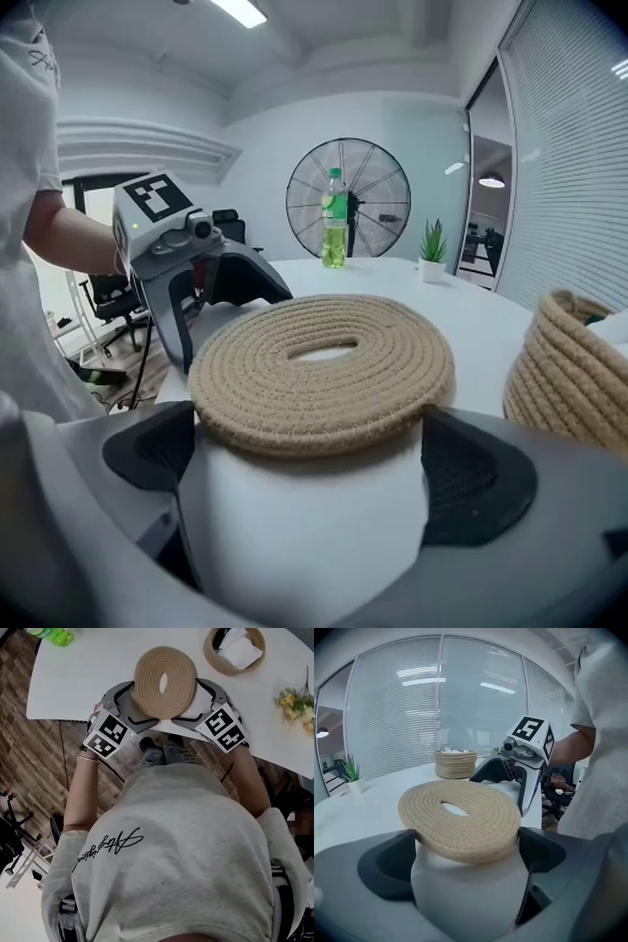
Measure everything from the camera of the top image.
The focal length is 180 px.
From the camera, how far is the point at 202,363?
114 millimetres

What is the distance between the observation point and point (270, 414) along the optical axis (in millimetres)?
85

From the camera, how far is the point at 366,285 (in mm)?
345

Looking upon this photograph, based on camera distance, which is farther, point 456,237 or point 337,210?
point 456,237

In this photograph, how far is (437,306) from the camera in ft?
0.86

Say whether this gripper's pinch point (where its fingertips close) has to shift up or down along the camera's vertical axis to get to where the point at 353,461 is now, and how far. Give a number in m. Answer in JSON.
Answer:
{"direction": "down", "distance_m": 0.025}

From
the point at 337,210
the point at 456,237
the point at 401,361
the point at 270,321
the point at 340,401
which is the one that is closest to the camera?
the point at 340,401

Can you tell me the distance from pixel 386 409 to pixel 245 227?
8.680 ft

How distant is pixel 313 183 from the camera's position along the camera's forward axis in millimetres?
1004

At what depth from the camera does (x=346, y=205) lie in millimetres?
405

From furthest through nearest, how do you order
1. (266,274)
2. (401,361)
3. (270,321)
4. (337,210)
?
(337,210), (266,274), (270,321), (401,361)

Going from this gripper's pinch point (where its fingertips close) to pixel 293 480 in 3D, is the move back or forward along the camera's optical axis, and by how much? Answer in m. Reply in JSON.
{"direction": "back", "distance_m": 0.032}

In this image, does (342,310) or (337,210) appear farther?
(337,210)

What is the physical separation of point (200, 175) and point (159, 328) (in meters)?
3.10

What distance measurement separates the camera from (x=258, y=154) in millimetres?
1920

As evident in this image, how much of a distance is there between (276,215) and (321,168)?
1.43 metres

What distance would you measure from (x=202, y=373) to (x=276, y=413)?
5.8cm

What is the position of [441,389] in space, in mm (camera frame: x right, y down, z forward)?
(78, 46, 97)

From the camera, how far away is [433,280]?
369mm

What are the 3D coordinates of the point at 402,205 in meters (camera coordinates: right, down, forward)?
(0.506, -0.610, 0.912)

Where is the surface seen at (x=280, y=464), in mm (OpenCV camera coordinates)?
(-17, 79, 81)

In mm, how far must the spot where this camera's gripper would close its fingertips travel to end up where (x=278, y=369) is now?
23

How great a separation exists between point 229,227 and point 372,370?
2561mm

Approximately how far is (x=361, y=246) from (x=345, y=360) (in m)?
1.19

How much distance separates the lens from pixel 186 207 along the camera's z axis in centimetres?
14.3

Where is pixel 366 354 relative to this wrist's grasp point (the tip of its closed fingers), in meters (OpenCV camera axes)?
(0.051, -0.024, 0.026)

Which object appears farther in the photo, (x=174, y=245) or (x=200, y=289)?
(x=200, y=289)
